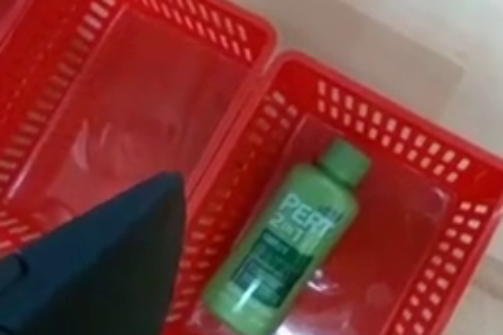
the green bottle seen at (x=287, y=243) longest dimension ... 0.10 m
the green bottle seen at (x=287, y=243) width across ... 0.03 m
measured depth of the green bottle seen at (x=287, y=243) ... 0.28 m
